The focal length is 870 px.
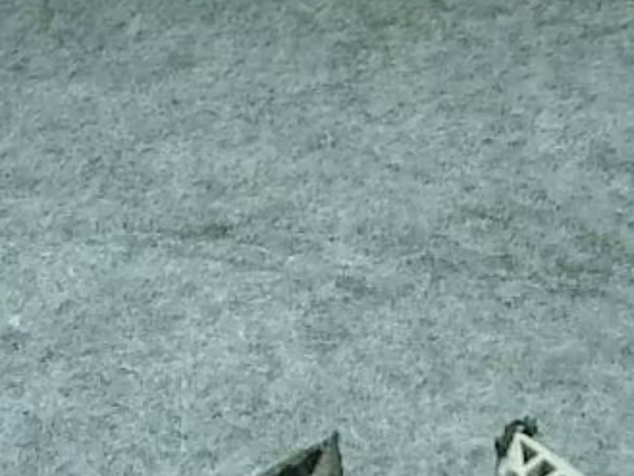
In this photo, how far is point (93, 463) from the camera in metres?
0.20

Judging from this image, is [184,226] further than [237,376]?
Yes

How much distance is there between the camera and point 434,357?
0.636 ft

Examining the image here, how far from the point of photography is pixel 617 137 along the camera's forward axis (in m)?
0.22

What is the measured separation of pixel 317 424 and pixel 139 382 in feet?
0.15

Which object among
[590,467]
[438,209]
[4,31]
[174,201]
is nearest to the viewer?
[590,467]

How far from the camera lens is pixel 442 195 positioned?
21.9 centimetres

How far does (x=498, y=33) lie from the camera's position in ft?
0.81

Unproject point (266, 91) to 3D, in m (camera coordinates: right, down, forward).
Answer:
(-0.014, -0.041, 0.255)

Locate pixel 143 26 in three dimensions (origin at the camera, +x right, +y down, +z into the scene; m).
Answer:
(-0.054, -0.066, 0.284)

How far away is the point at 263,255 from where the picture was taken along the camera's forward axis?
22.2cm

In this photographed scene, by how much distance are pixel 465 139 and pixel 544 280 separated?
0.05 m

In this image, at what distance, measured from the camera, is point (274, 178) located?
0.24m

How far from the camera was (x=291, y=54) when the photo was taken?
0.857 feet

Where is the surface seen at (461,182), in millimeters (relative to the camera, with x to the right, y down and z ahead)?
(36, -14, 220)

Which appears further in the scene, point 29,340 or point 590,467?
point 29,340

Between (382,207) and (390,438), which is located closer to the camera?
(390,438)

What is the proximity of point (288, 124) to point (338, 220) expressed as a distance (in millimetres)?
38

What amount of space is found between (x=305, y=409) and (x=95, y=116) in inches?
4.74

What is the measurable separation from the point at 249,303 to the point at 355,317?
1.08 inches

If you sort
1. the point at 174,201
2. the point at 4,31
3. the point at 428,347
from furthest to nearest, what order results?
1. the point at 4,31
2. the point at 174,201
3. the point at 428,347

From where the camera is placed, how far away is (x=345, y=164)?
0.762 ft

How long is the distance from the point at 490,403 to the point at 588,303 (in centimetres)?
3.2
